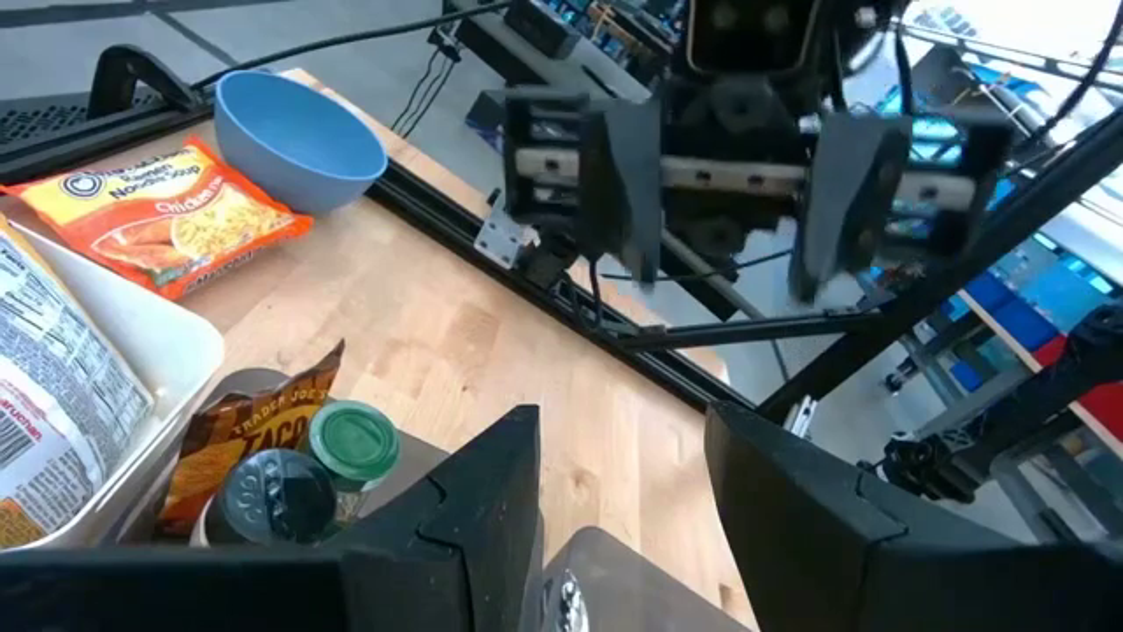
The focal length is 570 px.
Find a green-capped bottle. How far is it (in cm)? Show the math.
Position in the image: (360, 438)
Opposite edges: (337, 400), (371, 489)
Apparent size = sqrt((371 - 337)**2 + (489 - 400)**2) = 95 px
Physical size ~ 4.6 cm
Depth = focal length * physical size / apparent size = 570 * 4.6 / 95 = 27.6 cm
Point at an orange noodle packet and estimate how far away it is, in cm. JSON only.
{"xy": [158, 209], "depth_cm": 39.0}
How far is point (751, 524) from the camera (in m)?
0.09
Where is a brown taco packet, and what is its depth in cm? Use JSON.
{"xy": [264, 422], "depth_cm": 24.8}
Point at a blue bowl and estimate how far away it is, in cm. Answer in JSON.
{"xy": [300, 130], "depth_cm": 55.4}
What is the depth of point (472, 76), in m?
3.91
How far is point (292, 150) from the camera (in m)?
0.55
